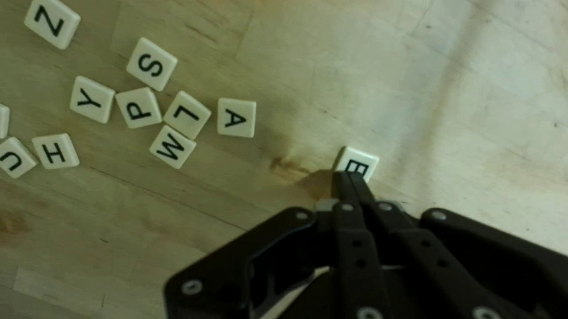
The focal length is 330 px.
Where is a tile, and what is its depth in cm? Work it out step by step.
Location: (136, 101)
Opposite edges: (133, 90), (144, 125)
Size in the image = √((144 - 133)² + (125 - 90)²) = 37 px
True size ≈ 1.8 cm
Depth = focal length · true size / size in the image = 330 · 1.8 / 37 = 16.1 cm
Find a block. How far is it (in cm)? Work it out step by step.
Location: (152, 62)
Opposite edges: (141, 80), (161, 48)
Size in the image = √((161 - 141)² + (80 - 48)²) = 38 px
True size ≈ 1.9 cm
Depth = focal length · true size / size in the image = 330 · 1.9 / 38 = 16.5 cm
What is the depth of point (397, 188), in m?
0.181
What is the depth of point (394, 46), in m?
0.151
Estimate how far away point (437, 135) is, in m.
0.168
